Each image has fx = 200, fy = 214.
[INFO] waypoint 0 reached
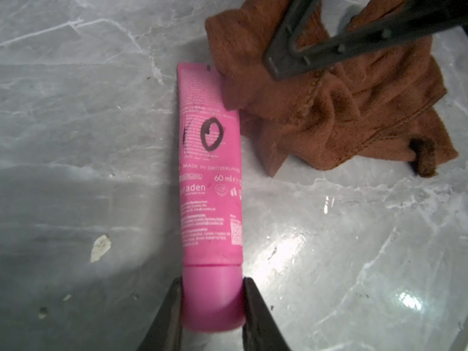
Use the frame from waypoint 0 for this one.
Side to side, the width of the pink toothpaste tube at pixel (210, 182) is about 0.032 meters.
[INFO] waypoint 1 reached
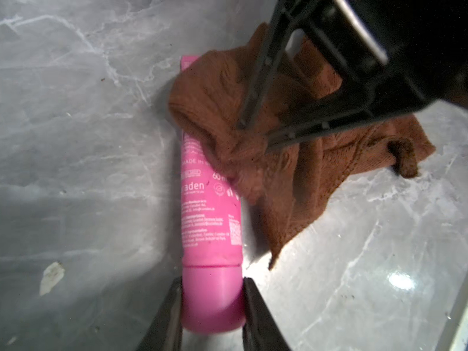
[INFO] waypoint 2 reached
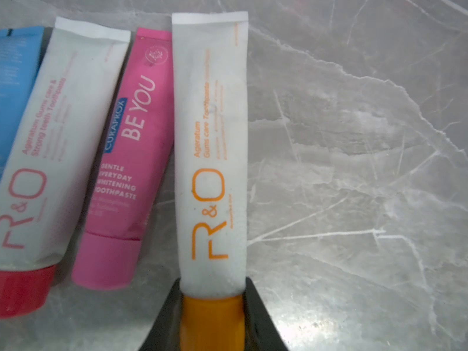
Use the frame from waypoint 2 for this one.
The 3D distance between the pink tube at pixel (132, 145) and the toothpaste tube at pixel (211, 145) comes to 0.045 meters.
